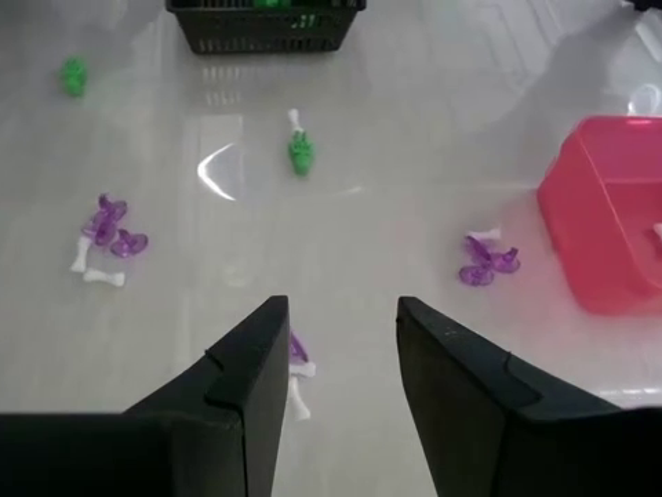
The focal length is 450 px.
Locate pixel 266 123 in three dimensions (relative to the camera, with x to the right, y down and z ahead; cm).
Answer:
(-5.2, -10.0, 35.7)

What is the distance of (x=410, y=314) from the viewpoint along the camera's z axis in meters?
0.097

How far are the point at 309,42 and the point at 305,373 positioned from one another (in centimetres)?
27.7

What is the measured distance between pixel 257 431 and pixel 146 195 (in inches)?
11.05

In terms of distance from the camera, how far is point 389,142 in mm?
362

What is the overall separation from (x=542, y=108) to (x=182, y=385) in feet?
1.384

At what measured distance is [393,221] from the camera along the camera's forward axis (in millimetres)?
328

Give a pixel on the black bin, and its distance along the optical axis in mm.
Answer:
(265, 21), 354 mm

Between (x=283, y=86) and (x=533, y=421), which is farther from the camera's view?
(x=283, y=86)

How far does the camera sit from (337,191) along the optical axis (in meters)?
0.334

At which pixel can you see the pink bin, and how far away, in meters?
[651,227], 0.353 meters

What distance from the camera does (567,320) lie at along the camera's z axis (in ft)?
1.013

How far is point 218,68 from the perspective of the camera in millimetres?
378

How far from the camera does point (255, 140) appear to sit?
34.7cm

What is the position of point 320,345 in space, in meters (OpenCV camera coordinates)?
(-0.007, 0.060, 0.279)

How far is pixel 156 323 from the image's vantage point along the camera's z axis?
0.894 ft

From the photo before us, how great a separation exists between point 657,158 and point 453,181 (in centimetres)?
15.3

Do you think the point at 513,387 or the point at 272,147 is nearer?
the point at 513,387

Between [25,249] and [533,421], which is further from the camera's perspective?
[25,249]
